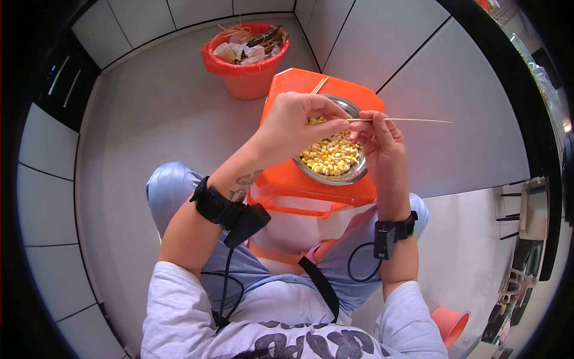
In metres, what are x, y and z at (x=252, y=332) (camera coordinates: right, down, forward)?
(-0.065, 0.219, 0.193)

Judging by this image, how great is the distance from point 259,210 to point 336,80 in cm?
36.3

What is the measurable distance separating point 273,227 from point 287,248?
11.5 cm

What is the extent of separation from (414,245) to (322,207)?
58.6 centimetres

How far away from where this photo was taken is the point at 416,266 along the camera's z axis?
27.6cm

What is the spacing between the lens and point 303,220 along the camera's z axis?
0.817 metres

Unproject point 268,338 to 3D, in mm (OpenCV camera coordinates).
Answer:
(-41, 225, 189)

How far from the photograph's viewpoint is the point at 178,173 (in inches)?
9.58

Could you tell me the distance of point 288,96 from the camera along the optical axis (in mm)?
192

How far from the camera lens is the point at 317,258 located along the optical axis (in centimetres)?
61.8

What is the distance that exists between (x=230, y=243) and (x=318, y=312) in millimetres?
239

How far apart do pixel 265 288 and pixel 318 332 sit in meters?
0.163

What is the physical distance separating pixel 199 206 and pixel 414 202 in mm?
402

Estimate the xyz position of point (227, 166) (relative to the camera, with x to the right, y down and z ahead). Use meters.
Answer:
(-0.079, -0.016, 0.200)

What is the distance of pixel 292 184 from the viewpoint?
343 mm

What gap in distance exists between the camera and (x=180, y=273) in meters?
0.187

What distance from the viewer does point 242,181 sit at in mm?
204

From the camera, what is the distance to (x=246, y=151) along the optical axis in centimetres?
19.9
